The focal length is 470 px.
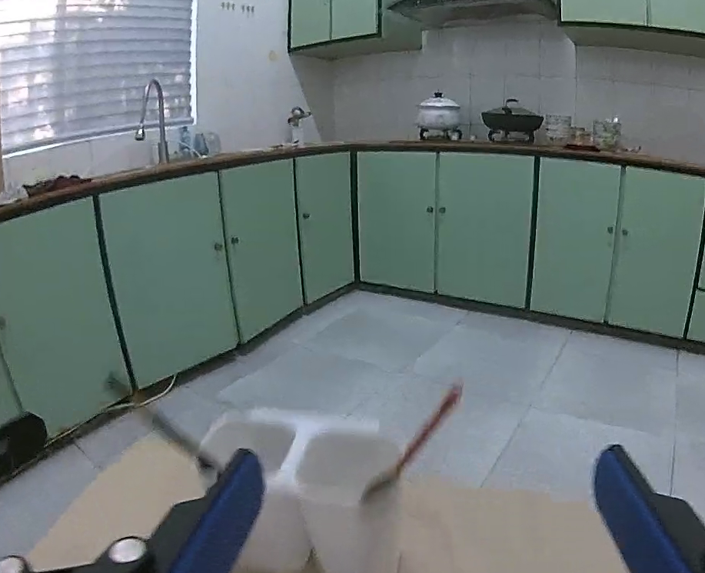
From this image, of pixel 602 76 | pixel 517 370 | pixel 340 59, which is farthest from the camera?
pixel 340 59

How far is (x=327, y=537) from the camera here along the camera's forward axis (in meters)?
0.31

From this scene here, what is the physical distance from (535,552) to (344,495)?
0.20 meters

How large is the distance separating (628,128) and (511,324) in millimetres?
1194

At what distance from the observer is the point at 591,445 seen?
1188mm

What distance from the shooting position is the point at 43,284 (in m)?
1.22

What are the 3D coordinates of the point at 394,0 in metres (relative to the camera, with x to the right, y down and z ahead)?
(0.163, -1.562, 2.234)

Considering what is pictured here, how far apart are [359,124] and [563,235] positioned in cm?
161.0

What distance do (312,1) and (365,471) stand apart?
2.72m

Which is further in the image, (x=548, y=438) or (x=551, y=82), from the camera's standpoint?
(x=551, y=82)

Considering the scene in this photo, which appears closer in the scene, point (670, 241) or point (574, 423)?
point (574, 423)

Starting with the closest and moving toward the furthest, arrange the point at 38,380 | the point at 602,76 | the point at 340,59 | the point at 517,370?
the point at 38,380
the point at 517,370
the point at 602,76
the point at 340,59

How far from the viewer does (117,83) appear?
1.79 metres

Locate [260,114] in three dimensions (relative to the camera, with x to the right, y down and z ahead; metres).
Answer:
(-0.541, -0.960, 2.511)

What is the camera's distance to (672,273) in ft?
5.27

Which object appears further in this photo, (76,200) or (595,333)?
(595,333)

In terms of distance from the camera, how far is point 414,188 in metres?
2.23

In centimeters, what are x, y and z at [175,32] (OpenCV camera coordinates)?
(-90.6, -123.3, 196.0)

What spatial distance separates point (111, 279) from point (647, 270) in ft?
6.62

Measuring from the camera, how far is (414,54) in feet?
8.51

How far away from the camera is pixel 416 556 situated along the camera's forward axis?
358 millimetres

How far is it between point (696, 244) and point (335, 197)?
5.503 feet

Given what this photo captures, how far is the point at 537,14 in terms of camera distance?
1.99 metres
